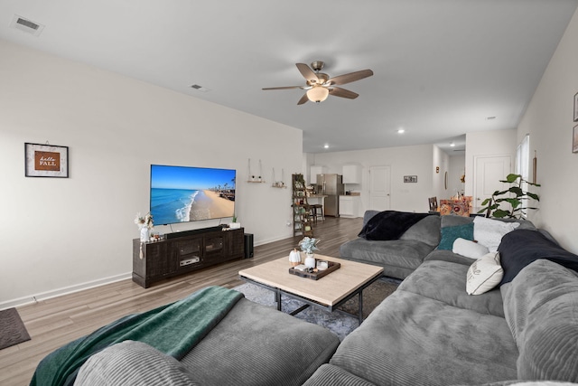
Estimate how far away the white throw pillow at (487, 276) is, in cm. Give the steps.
Opposite edges: (484, 255), (484, 293)
Real span ≈ 27.7 cm
Span in pixels = 293 − 255 = 38 px
Focal length ≈ 270 px
Distance from the camera = focal length × real span / span in pixels = 270 × 27.7 / 38 = 196.8 cm
